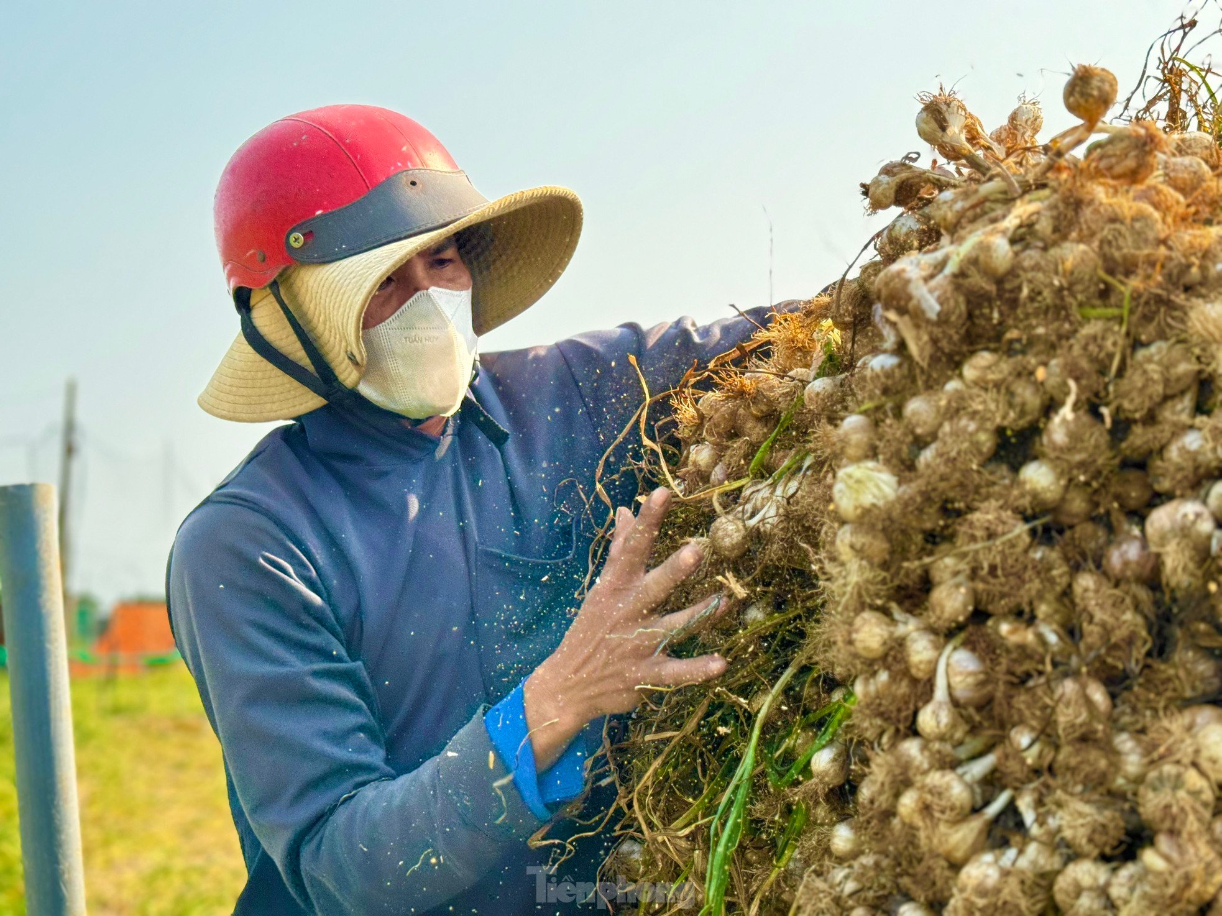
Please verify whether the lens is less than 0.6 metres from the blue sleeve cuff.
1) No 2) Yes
1

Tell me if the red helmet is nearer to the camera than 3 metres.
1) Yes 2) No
1

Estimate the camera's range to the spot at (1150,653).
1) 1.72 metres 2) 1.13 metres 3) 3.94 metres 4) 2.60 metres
2

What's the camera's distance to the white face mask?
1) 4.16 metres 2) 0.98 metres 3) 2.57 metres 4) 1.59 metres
4

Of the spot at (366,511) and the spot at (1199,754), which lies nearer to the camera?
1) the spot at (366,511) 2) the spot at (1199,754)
2

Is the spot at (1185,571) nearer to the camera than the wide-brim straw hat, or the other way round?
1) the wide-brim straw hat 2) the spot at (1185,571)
2

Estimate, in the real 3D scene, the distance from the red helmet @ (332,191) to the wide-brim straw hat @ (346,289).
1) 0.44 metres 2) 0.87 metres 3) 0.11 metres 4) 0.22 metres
3

